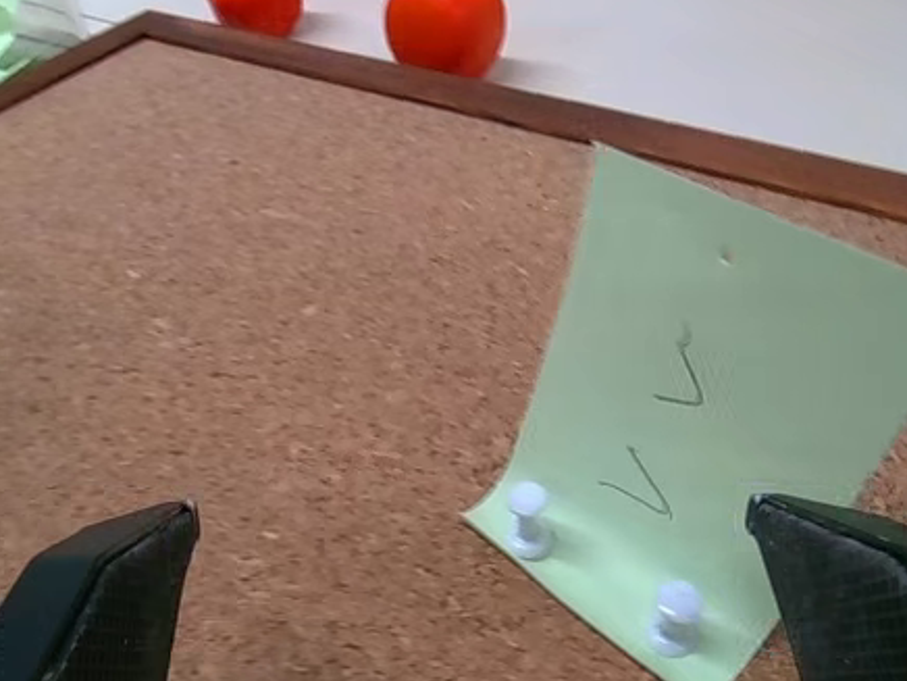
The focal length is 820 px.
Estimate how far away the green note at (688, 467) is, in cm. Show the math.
Physical size ≈ 6.4 cm
Endpoints: (617, 644), (788, 223)
Size in pixels = sqrt((788 - 617)^2 + (644 - 223)^2) = 454 px
Depth = focal length * physical size / size in pixels = 820 * 6.4 / 454 = 11.6 cm
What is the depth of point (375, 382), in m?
0.172
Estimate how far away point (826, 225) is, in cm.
19.1
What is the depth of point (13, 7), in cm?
31.5
